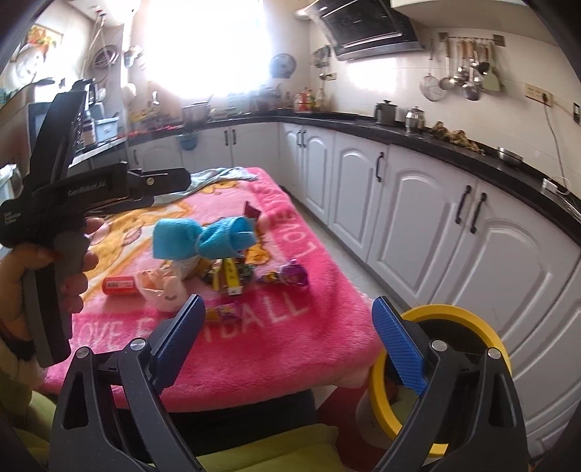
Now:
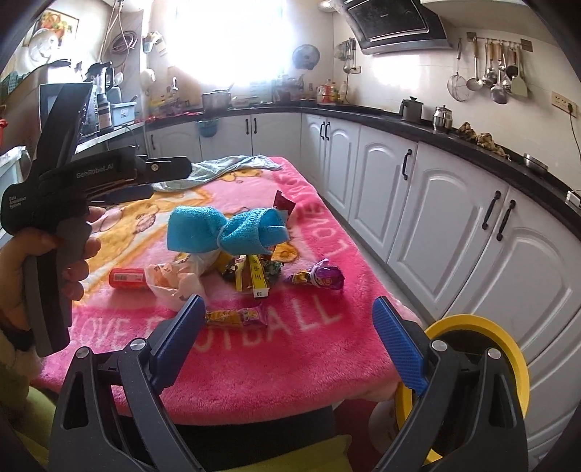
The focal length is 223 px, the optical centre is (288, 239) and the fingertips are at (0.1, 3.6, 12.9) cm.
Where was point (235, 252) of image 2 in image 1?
[212, 257]
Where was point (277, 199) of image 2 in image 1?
[246, 208]
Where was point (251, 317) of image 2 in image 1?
[227, 312]
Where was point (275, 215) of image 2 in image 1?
[245, 222]
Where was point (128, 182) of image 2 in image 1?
[121, 199]
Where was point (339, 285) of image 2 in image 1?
[305, 281]
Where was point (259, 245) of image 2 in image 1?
[231, 249]
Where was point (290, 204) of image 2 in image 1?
[256, 212]
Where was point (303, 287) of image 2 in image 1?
[273, 285]
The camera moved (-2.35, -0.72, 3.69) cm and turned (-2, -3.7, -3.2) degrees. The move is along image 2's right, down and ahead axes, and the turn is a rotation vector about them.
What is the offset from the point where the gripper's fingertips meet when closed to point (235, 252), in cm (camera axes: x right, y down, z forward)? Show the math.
Same point in image 1: (212, 257)
Lens distortion: small
Corrected for the turn = (212, 257) rotated by (2, 3.7, 3.2) degrees = (227, 245)
Shift in x = 227 − 235 = -8 px, too small to triangulate
Estimated depth ≈ 26.1 cm
Right of the camera ≈ -6.3 cm
Down from the camera ≈ 1.7 cm
Offset = (right, down, depth) − fingertips = (-6.3, 1.7, 26.1) − (0.1, 3.6, 12.9) = (-6.4, -1.9, 13.2) cm
Is that point where the fingertips would close? no
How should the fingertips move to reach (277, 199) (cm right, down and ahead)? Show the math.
Same point in image 1: (246, 208)
Lens distortion: too large to triangulate
Estimated depth ≈ 28.0 cm
Right of the camera = (x − centre x) × depth / focal length = (277 − 288) × 28.0 / 223 = -1.4 cm
Down from the camera = (y − centre y) × depth / focal length = (199 − 239) × 28.0 / 223 = -5.0 cm
Offset = (right, down, depth) − fingertips = (-1.4, -5.0, 28.0) − (0.1, 3.6, 12.9) = (-1.5, -8.6, 15.1) cm
Is that point where the fingertips would close? no
